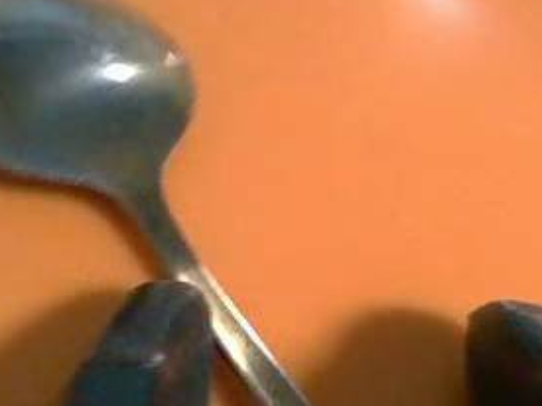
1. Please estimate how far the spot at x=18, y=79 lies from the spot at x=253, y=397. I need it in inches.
around 2.3 inches
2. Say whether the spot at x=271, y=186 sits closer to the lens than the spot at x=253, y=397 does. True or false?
false
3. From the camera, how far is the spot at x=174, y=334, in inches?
around 3.3 inches
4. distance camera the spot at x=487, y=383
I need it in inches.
around 3.5 inches
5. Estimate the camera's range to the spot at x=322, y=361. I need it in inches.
around 4.1 inches
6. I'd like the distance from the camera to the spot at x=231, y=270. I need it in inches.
around 4.5 inches
